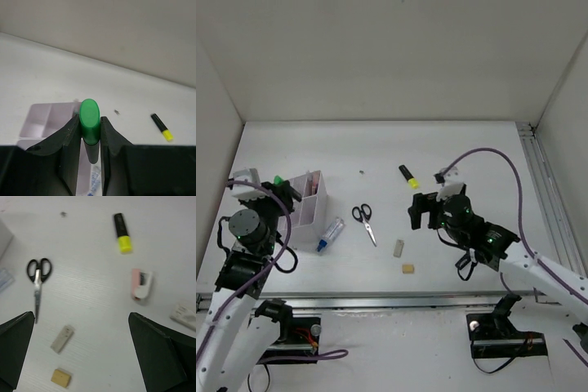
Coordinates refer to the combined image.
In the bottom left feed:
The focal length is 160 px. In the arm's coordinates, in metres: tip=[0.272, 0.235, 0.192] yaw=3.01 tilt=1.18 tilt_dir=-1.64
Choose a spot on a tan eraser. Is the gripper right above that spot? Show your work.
Tan eraser: at (61, 378)
Spot straight below the gripper: (97, 332)
Error right in the picture ≈ -0.071 m
Error up in the picture ≈ -0.083 m
Picture right, in the arm's axes = (cos(yaw), sin(yaw)) = (cos(3.01), sin(3.01)) = (-0.991, 0.131)
Picture up, in the arm's axes = (-sin(yaw), cos(yaw)) = (-0.131, -0.991)
Move = error right × picture right + error up × picture up = -0.071 × (-0.991, 0.131) + (-0.083) × (-0.131, -0.991) = (0.081, 0.073) m
Goal = tip + move = (0.272, 0.235) + (0.081, 0.073) = (0.353, 0.308) m
Length of the move = √(0.081² + 0.073²) = 0.109 m
Lined up (within 0.02 m)? 0.109 ≥ 0.02, so no
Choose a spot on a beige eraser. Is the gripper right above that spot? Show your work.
Beige eraser: at (62, 339)
Spot straight below the gripper: (97, 332)
Error right in the picture ≈ -0.073 m
Error up in the picture ≈ -0.011 m
Picture right, in the arm's axes = (cos(yaw), sin(yaw)) = (cos(3.01), sin(3.01)) = (-0.991, 0.131)
Picture up, in the arm's axes = (-sin(yaw), cos(yaw)) = (-0.131, -0.991)
Move = error right × picture right + error up × picture up = -0.073 × (-0.991, 0.131) + (-0.011) × (-0.131, -0.991) = (0.074, 0.001) m
Goal = tip + move = (0.272, 0.235) + (0.074, 0.001) = (0.346, 0.236) m
Length of the move = √(0.074² + 0.001²) = 0.074 m
Lined up (within 0.02 m)? 0.074 ≥ 0.02, so no
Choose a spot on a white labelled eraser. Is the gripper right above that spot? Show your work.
White labelled eraser: at (188, 317)
Spot straight below the gripper: (97, 332)
Error right in the picture ≈ 0.168 m
Error up in the picture ≈ 0.023 m
Picture right, in the arm's axes = (cos(yaw), sin(yaw)) = (cos(3.01), sin(3.01)) = (-0.991, 0.131)
Picture up, in the arm's axes = (-sin(yaw), cos(yaw)) = (-0.131, -0.991)
Move = error right × picture right + error up × picture up = 0.168 × (-0.991, 0.131) + 0.023 × (-0.131, -0.991) = (-0.170, -0.001) m
Goal = tip + move = (0.272, 0.235) + (-0.170, -0.001) = (0.102, 0.234) m
Length of the move = √((-0.170)² + (-0.001)²) = 0.170 m
Lined up (within 0.02 m)? 0.170 ≥ 0.02, so no
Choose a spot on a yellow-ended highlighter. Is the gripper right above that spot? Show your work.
Yellow-ended highlighter: at (122, 232)
Spot straight below the gripper: (97, 332)
Error right in the picture ≈ 0.067 m
Error up in the picture ≈ 0.221 m
Picture right, in the arm's axes = (cos(yaw), sin(yaw)) = (cos(3.01), sin(3.01)) = (-0.991, 0.131)
Picture up, in the arm's axes = (-sin(yaw), cos(yaw)) = (-0.131, -0.991)
Move = error right × picture right + error up × picture up = 0.067 × (-0.991, 0.131) + 0.221 × (-0.131, -0.991) = (-0.095, -0.210) m
Goal = tip + move = (0.272, 0.235) + (-0.095, -0.210) = (0.177, 0.025) m
Length of the move = √((-0.095)² + (-0.210)²) = 0.230 m
Lined up (within 0.02 m)? 0.230 ≥ 0.02, so no
